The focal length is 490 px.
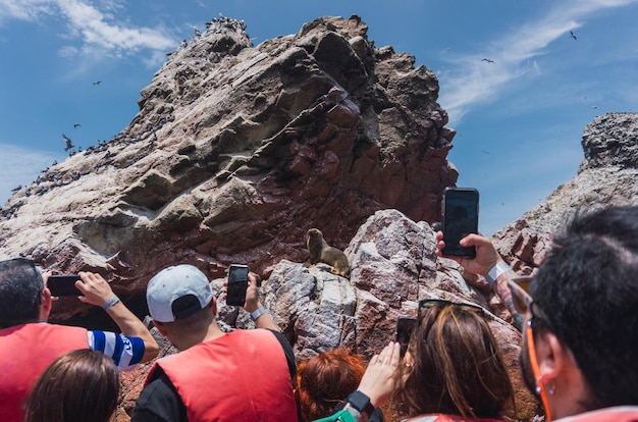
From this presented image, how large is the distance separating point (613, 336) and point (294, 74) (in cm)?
1479

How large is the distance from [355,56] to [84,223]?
990 centimetres

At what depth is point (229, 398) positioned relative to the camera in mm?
2541

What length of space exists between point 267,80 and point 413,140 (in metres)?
6.51

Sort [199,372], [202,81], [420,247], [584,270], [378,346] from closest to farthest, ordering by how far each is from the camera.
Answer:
[584,270]
[199,372]
[378,346]
[420,247]
[202,81]

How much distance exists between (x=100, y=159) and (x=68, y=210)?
3.13m

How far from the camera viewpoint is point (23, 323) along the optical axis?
2.94 m

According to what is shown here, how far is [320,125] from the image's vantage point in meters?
15.4

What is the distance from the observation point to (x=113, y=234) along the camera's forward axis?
1327 cm

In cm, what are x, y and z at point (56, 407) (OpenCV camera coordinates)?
(-114, 85, 212)

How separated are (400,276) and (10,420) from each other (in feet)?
19.1

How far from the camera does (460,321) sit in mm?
2225

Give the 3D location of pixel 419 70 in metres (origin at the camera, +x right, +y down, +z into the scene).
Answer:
(3.98, -5.56, 19.33)

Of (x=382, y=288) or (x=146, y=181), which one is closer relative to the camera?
(x=382, y=288)

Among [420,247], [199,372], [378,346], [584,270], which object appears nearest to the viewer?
[584,270]

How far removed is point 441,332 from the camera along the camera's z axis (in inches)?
86.7

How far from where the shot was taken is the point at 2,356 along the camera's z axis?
267 cm

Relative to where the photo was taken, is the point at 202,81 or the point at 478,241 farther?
the point at 202,81

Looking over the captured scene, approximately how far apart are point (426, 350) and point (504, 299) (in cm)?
71

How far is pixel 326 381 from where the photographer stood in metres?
2.88

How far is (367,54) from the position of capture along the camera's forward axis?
18625 millimetres

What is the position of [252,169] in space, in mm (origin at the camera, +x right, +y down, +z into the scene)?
(-1989, -1230, 14531)

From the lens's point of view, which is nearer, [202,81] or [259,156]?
[259,156]
